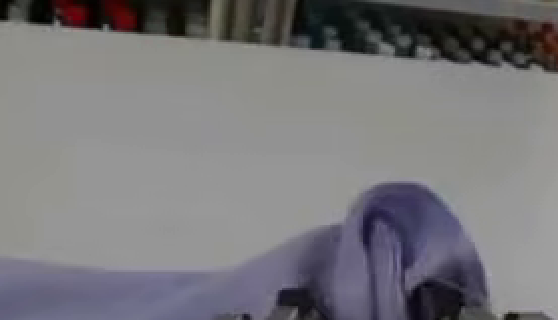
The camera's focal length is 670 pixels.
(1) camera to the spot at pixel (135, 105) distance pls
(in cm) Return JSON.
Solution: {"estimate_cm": 46.3}
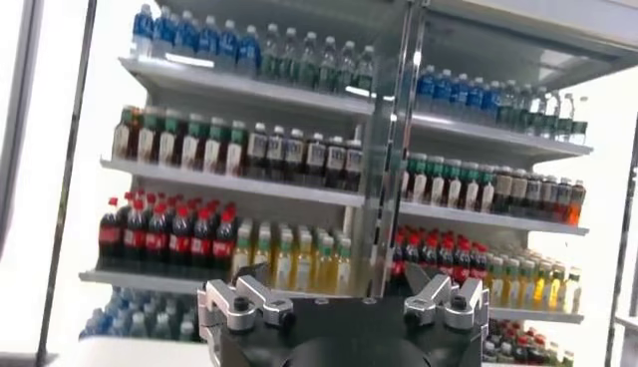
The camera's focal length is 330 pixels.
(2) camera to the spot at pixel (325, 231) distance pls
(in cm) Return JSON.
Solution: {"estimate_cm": 124.5}
